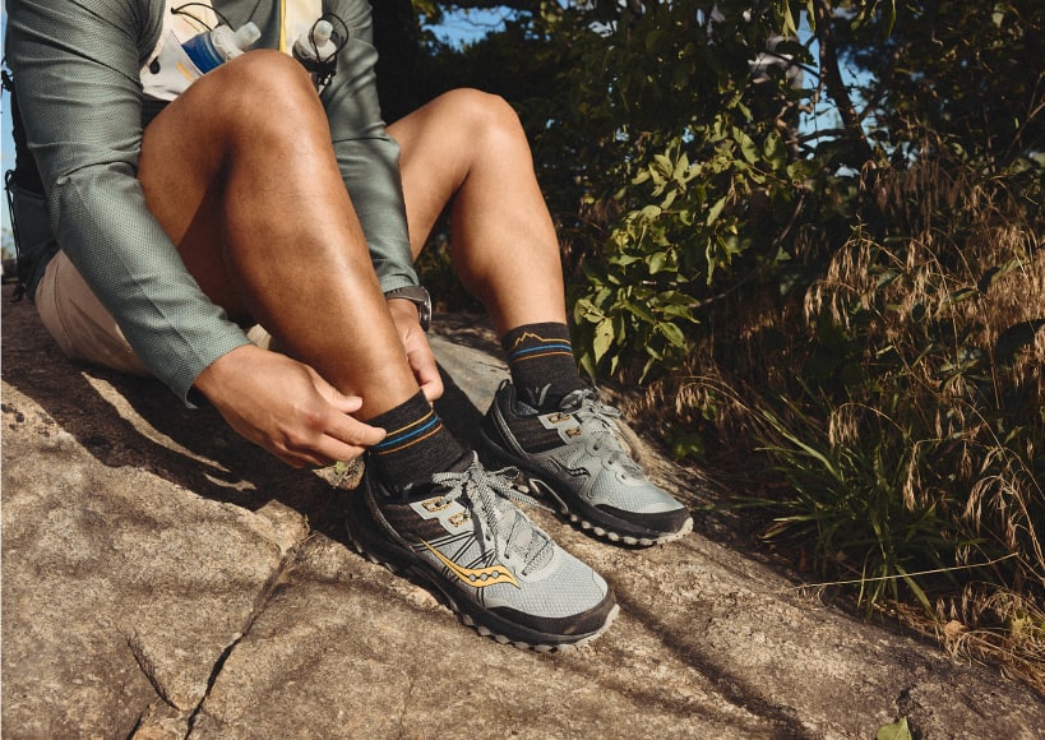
### How far should the jaws open to grab the black sock @ (412,445)?
Approx. 9.4 centimeters.

### What's the depth to the trail running shoe @ (482,559)?
Approx. 100.4 centimeters.

### Work out how far the black sock @ (412,445) is from the camera's viewpoint.
Approx. 100.6 centimeters.

